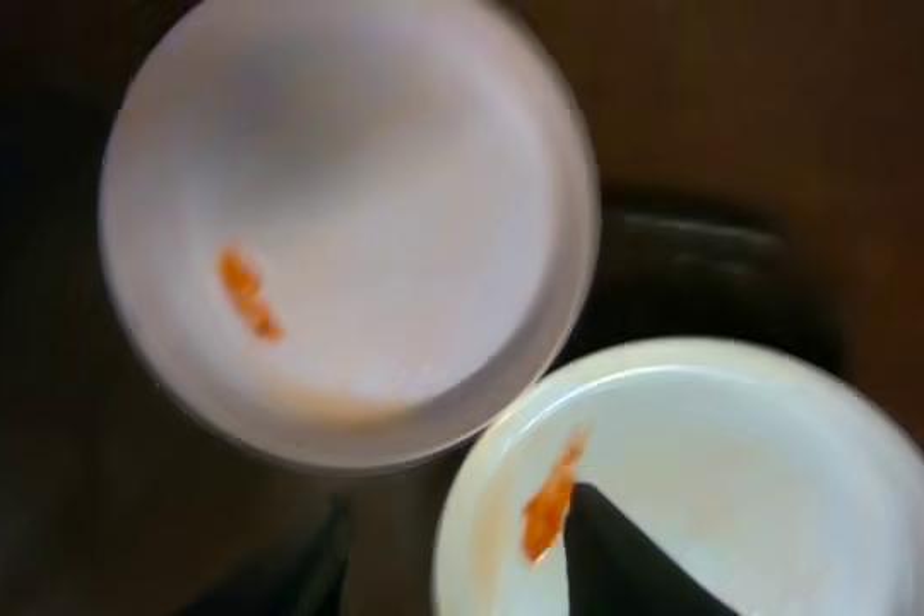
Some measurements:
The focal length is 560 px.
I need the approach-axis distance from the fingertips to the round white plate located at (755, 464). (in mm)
It's 109 mm.

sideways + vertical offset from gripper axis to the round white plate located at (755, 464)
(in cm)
Shift 12.3 cm right and 8.3 cm down.

